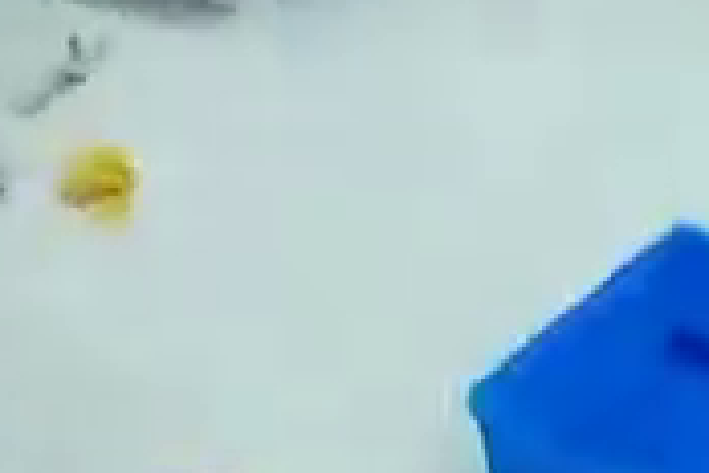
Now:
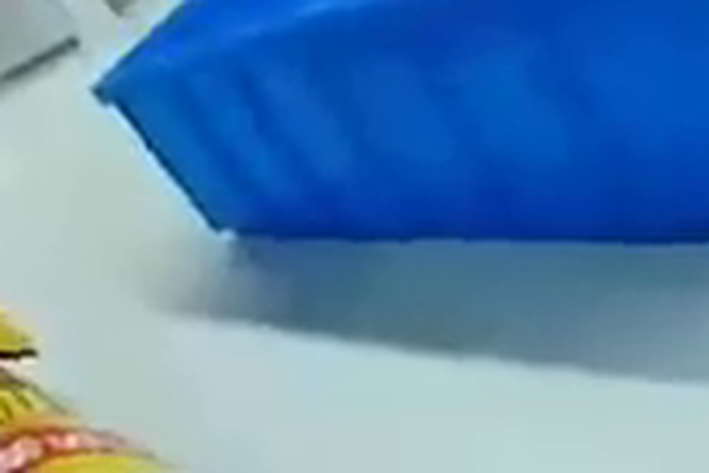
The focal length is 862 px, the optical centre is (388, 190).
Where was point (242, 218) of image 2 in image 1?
out of view
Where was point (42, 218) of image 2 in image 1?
[254, 311]
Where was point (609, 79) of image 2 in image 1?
out of view
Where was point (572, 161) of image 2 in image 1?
out of view
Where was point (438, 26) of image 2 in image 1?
out of view
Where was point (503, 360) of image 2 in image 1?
out of view
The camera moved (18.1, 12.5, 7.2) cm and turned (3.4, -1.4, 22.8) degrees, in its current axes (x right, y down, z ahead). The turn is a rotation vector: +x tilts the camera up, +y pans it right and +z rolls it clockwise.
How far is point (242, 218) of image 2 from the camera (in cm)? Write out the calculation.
Match in image 1: out of view, so can't triangulate
Depth by eye ≈ 29.4 cm
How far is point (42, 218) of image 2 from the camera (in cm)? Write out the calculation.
Match in image 1: (254, 311)
Lens distortion: too large to triangulate
Depth by eye ≈ 49.9 cm
